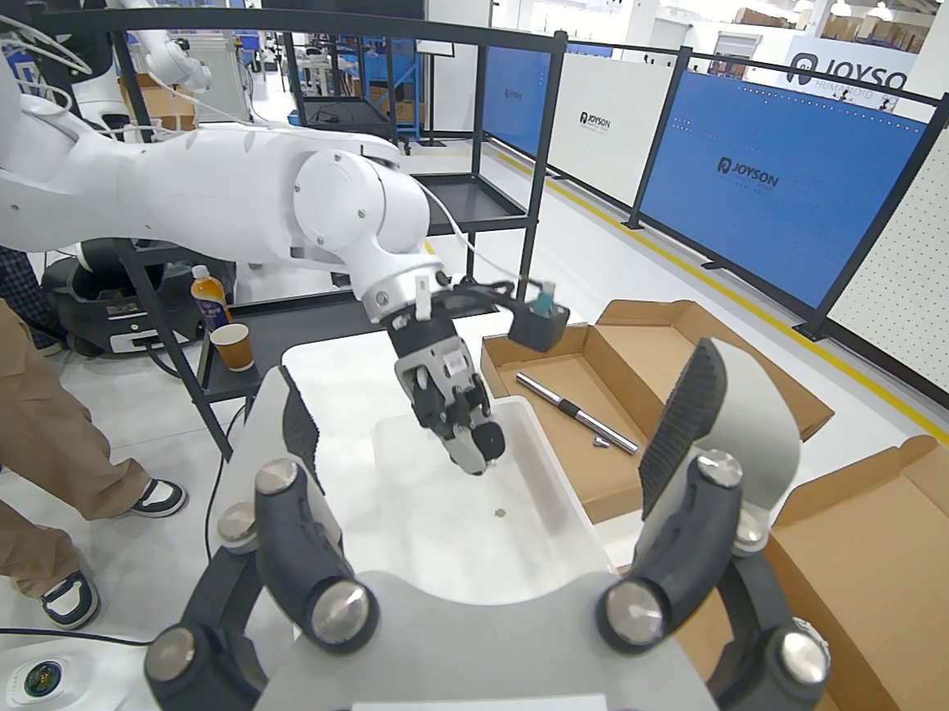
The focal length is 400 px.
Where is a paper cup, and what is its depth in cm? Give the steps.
Location: (232, 345)
Edge pixels: (223, 325), (250, 367)
Span in pixels = sqrt((250 - 223)^2 + (367 - 325)^2) = 50 px
True span ≈ 9.9 cm
Distance from the camera = focal length * true span / span in pixels = 400 * 9.9 / 50 = 79.2 cm
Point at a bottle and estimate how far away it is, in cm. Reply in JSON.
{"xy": [207, 295], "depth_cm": 79.1}
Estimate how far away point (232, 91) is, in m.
2.90
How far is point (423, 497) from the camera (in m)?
0.48
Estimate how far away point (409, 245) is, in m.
0.33
